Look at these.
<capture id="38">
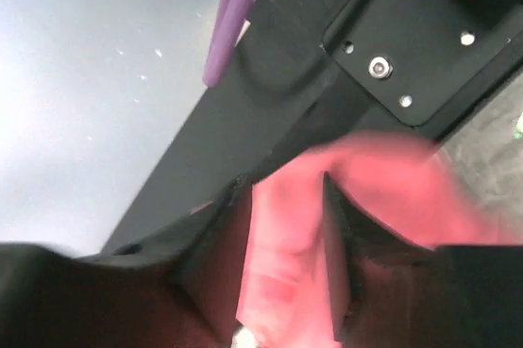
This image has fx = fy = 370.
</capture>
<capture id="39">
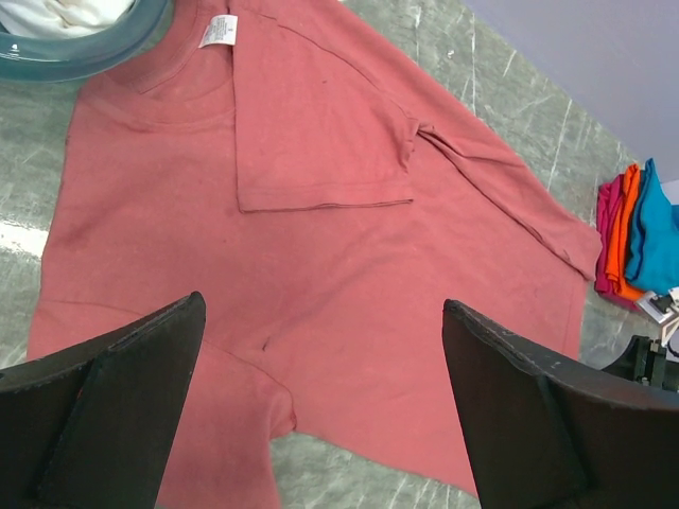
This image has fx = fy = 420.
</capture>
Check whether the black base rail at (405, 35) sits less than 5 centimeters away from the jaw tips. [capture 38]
no
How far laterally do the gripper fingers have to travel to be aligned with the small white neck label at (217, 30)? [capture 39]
left: 9.9 centimeters
